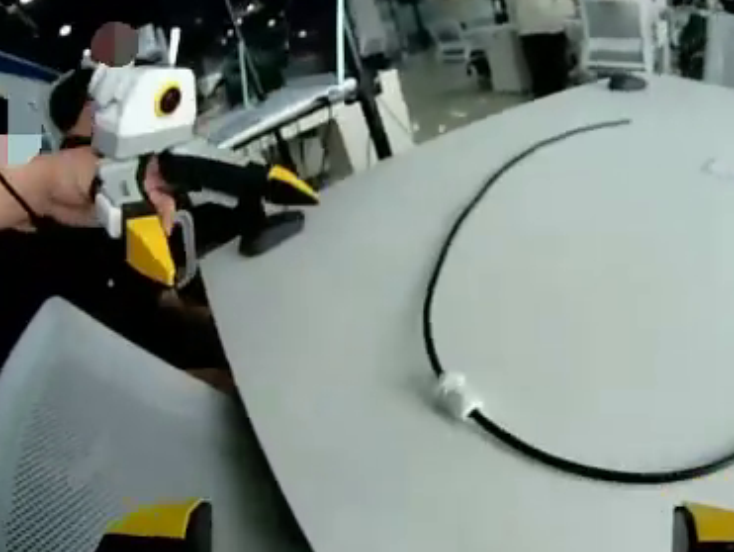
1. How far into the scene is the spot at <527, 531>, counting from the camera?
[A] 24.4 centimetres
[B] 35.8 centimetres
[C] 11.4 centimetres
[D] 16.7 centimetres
D
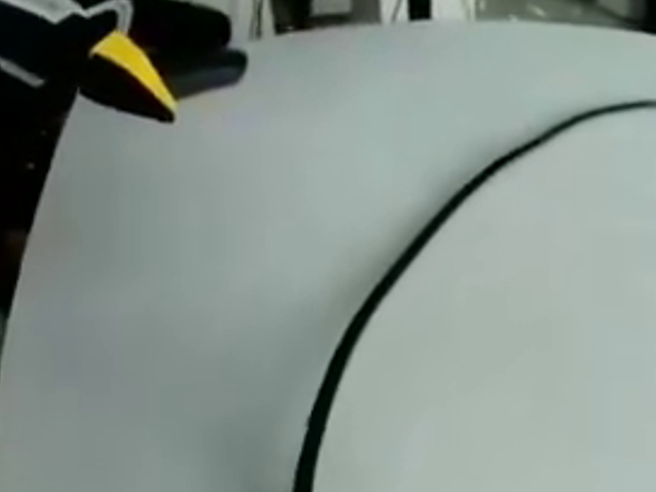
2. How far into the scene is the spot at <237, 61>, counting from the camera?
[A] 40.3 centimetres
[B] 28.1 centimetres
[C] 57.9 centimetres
A
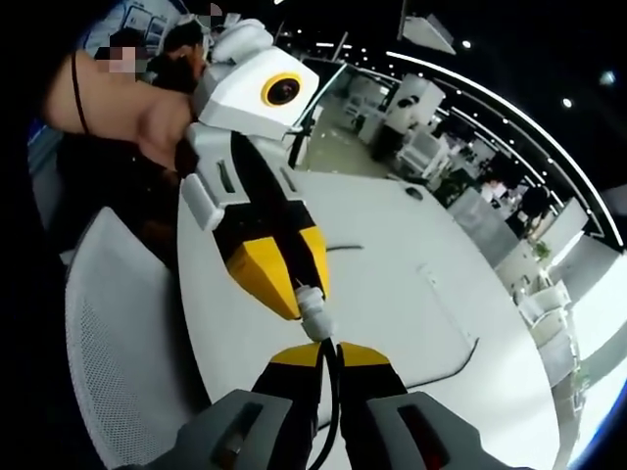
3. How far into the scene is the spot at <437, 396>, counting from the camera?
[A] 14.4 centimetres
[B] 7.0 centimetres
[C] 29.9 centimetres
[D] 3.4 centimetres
C
